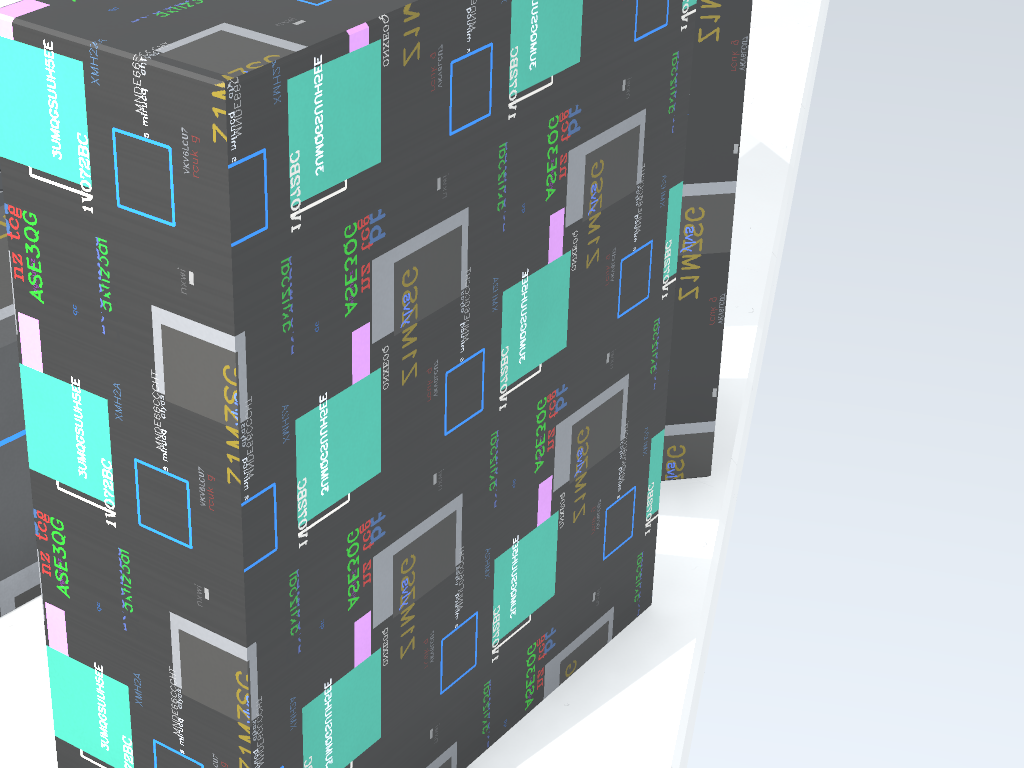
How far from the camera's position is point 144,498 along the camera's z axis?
1.473ft

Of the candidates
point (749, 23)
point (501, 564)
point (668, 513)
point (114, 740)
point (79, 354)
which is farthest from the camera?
point (668, 513)

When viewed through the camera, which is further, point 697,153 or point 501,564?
point 697,153

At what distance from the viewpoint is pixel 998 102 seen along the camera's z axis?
342.3cm

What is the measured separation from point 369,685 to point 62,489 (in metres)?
0.09

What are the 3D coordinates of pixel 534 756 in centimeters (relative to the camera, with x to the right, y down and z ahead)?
(0.6, 9.7, 55.6)

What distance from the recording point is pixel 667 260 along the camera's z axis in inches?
21.93

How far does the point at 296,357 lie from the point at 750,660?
5.602ft

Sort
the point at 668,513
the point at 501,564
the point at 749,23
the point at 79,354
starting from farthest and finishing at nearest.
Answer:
1. the point at 668,513
2. the point at 749,23
3. the point at 501,564
4. the point at 79,354

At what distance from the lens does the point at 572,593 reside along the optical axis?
22.45 inches

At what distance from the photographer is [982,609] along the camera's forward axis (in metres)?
2.18

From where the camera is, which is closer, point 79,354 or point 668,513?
point 79,354

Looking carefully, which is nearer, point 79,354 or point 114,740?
point 79,354

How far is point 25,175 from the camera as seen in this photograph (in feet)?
1.41

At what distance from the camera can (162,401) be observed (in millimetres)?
433

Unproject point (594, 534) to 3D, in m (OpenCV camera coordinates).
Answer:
(0.022, 0.040, 0.571)

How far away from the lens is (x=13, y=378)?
22.62 inches

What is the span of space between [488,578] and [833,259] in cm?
241.8

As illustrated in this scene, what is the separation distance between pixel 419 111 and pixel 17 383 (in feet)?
0.61

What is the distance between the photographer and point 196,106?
39.4 cm

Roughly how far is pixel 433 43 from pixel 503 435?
0.11m

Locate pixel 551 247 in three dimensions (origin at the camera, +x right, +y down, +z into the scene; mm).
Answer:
(9, -32, 504)

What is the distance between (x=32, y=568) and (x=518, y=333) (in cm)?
18.3
